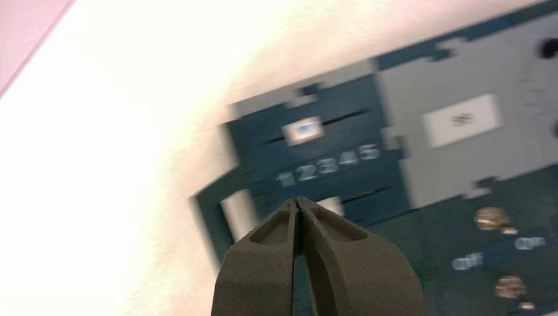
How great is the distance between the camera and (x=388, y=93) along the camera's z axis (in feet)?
0.622

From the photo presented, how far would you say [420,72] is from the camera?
189mm

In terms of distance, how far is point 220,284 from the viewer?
7.0cm

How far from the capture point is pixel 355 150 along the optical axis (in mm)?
193

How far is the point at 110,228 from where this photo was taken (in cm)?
27.7

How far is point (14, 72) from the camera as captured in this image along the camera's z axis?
0.260 meters

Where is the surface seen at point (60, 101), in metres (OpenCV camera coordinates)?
(-0.204, -0.055, 0.265)

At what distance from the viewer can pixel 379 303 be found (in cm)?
6.9

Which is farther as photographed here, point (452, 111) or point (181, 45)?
point (181, 45)

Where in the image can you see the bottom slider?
[333, 205]

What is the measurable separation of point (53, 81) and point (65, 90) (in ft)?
0.043

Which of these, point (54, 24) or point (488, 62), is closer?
point (488, 62)

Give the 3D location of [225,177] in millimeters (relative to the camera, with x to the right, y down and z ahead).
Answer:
(-36, 12, 192)

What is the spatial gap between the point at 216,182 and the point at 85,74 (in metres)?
0.180

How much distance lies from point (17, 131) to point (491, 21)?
1.315 feet

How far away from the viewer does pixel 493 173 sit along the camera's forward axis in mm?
197

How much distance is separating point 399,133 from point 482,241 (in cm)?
10.0

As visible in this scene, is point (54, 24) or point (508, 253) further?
point (54, 24)
